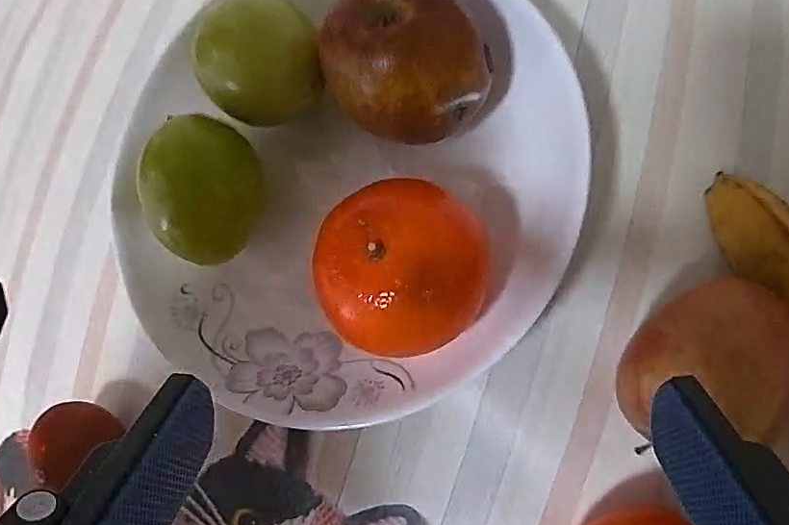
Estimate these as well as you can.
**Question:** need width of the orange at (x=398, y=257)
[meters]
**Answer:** That'd be about 0.059 meters.

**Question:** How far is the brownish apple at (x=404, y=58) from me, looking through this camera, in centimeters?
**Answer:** Its depth is about 19.7 centimeters.

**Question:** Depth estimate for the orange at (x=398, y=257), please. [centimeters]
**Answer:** Roughly 18.7 centimeters from the viewpoint.

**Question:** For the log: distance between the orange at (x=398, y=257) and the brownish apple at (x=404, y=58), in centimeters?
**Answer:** roughly 6.7 centimeters

